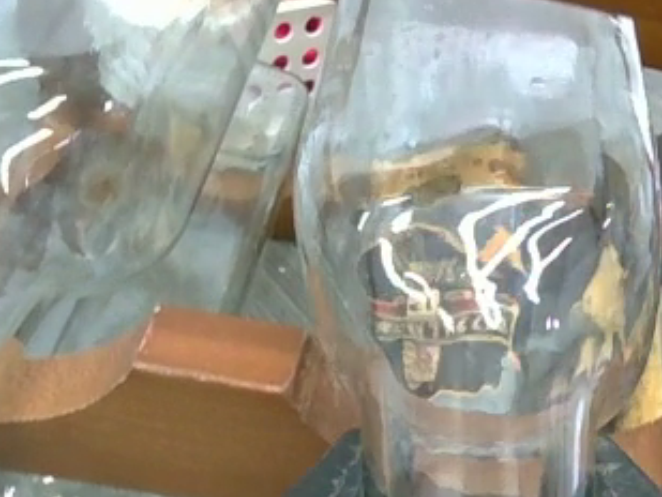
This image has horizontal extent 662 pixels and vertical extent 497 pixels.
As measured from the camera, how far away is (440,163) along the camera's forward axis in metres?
0.13

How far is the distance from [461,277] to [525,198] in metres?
0.01

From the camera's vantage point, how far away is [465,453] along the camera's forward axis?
11.9 centimetres

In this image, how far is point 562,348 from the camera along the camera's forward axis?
12.2 cm

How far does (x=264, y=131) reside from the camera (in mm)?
362

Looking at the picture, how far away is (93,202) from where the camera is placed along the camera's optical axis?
0.582 ft

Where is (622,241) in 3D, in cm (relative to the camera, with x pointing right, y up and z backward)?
(4.2, 0.1, -13.1)

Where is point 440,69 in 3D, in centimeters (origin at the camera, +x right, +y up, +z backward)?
(1.6, 2.6, -13.7)

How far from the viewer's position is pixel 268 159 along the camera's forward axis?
35.3 cm

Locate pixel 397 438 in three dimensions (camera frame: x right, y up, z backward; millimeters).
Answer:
(9, -25, -122)

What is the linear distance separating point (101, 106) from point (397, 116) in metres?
0.07

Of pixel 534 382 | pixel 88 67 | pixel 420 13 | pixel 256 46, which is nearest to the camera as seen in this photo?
pixel 534 382

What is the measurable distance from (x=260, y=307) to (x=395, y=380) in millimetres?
260

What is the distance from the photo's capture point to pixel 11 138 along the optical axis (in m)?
0.17

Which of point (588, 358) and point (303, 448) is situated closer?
point (588, 358)

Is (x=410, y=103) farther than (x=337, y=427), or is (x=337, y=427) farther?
(x=337, y=427)

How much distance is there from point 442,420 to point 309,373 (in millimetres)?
41

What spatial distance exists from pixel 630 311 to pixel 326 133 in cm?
5.1

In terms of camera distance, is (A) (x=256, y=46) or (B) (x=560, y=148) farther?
(A) (x=256, y=46)

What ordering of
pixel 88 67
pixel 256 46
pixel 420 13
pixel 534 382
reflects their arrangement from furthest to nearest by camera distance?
pixel 256 46 → pixel 88 67 → pixel 420 13 → pixel 534 382

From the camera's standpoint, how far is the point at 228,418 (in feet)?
0.51

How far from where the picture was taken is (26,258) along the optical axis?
0.564 ft
